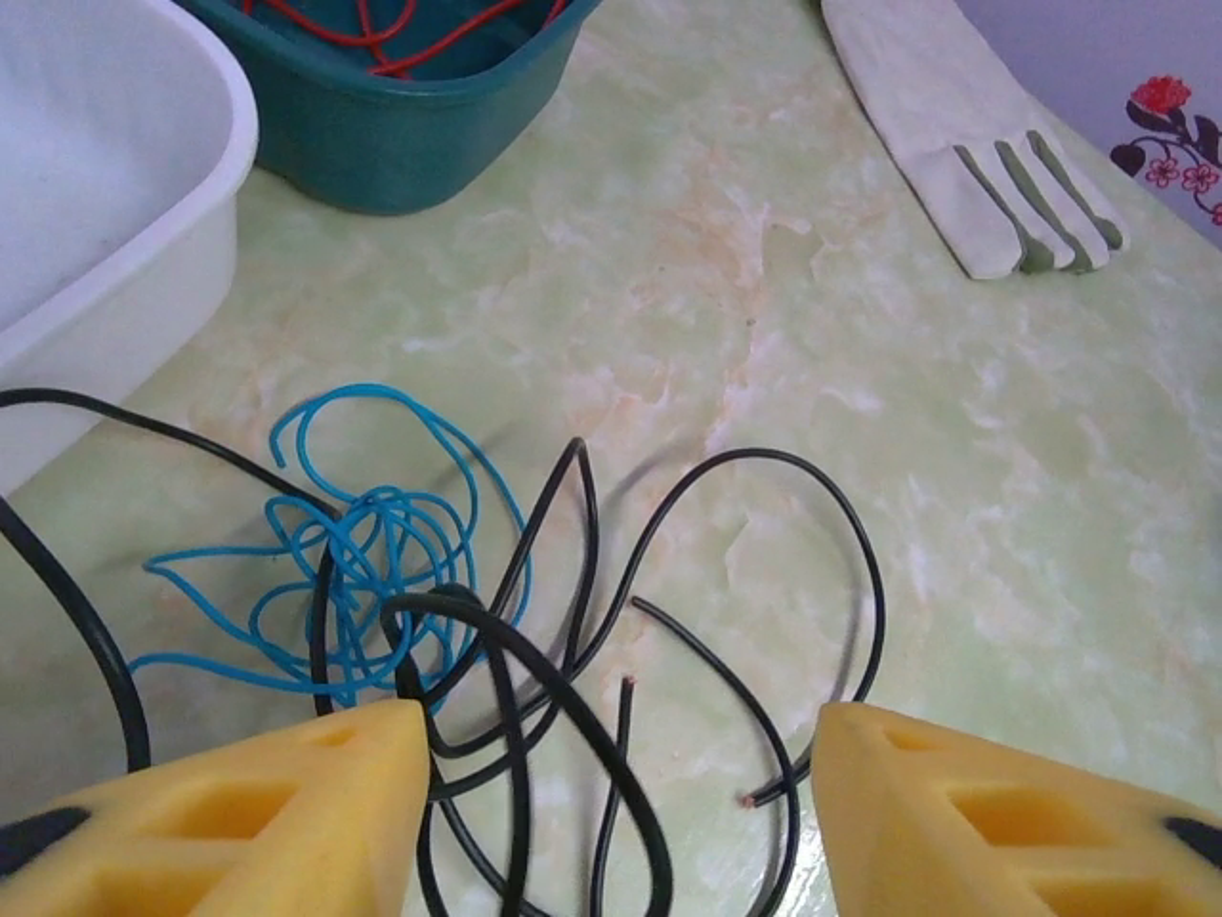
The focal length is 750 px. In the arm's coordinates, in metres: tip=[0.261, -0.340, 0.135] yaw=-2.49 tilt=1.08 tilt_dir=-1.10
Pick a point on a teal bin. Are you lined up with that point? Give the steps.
Teal bin: at (371, 144)
Where the gripper would land, going straight down: (477, 795)
Error right in the picture ≈ -0.059 m
Error up in the picture ≈ 0.175 m
Picture right, in the arm's axes = (cos(yaw), sin(yaw)) = (cos(-2.49), sin(-2.49)) = (-0.795, -0.606)
Picture up, in the arm's axes = (-sin(yaw), cos(yaw)) = (0.606, -0.795)
Move = error right · picture right + error up · picture up = -0.059 · (-0.795, -0.606) + 0.175 · (0.606, -0.795) = (0.153, -0.103) m
Goal = tip + move = (0.261, -0.340) + (0.153, -0.103) = (0.414, -0.443) m
Length of the move = √(0.153² + (-0.103)²) = 0.184 m
Lined up (within 0.02 m)? 0.184 ≥ 0.02, so no
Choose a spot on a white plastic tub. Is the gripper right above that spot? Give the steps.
White plastic tub: at (128, 123)
Where the gripper would land, going straight down: (477, 795)
Error right in the picture ≈ -0.131 m
Error up in the picture ≈ 0.178 m
Picture right, in the arm's axes = (cos(yaw), sin(yaw)) = (cos(-2.49), sin(-2.49)) = (-0.795, -0.606)
Picture up, in the arm's axes = (-sin(yaw), cos(yaw)) = (0.606, -0.795)
Move = error right · picture right + error up · picture up = -0.131 · (-0.795, -0.606) + 0.178 · (0.606, -0.795) = (0.212, -0.062) m
Goal = tip + move = (0.261, -0.340) + (0.212, -0.062) = (0.473, -0.402) m
Length of the move = √(0.212² + (-0.062)²) = 0.221 m
Lined up (within 0.02 m)? 0.221 ≥ 0.02, so no
